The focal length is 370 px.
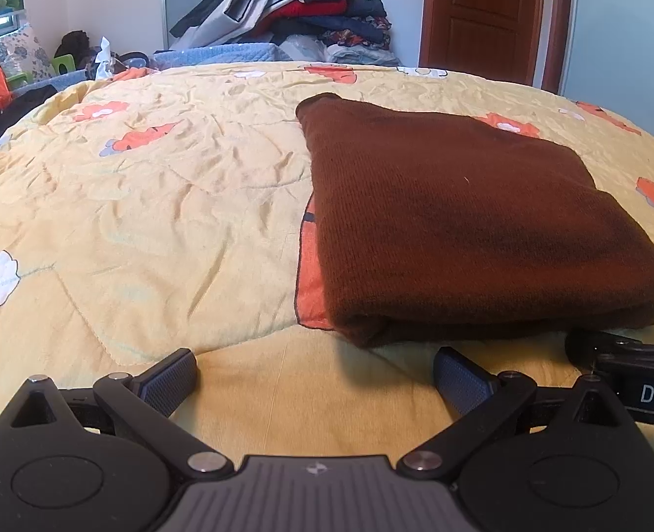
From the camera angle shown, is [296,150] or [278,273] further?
[296,150]

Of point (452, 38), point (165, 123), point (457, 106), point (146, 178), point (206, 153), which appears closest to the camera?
point (146, 178)

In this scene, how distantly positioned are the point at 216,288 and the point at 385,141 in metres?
0.14

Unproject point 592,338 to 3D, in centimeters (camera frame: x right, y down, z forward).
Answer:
(12.4, 3.3, 13.7)

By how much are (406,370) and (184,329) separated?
0.330 ft

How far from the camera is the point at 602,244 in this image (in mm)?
149

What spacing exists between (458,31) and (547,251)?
8.512 feet

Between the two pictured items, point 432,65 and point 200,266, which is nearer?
point 200,266

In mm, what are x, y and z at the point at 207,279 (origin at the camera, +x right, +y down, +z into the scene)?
(-62, 7, 185)

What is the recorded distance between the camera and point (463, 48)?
211.2 cm

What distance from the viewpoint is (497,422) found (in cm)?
7.1

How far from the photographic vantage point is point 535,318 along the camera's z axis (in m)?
0.14

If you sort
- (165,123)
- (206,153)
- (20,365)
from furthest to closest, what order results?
(165,123) → (206,153) → (20,365)

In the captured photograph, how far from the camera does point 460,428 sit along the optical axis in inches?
2.77

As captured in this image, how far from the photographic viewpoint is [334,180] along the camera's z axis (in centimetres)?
18.9

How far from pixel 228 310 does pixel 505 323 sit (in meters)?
0.13

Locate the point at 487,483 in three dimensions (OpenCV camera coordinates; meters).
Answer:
(0.028, 0.037, 0.051)

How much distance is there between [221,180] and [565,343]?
25.2 centimetres

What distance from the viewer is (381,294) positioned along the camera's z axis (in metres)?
0.13

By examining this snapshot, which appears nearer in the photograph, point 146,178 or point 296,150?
point 146,178

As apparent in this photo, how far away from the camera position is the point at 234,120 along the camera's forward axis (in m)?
0.37

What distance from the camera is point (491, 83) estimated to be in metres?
0.62

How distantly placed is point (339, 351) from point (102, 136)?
0.39 metres
